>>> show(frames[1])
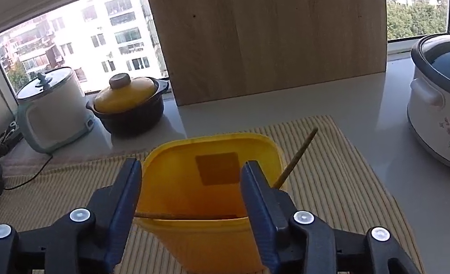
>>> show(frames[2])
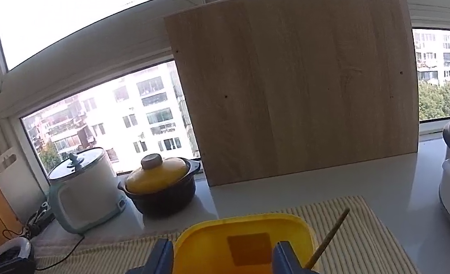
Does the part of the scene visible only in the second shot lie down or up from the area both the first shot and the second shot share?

Up.

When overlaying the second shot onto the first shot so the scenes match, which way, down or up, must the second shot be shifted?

Up.

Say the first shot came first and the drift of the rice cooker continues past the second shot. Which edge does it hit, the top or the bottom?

The bottom.

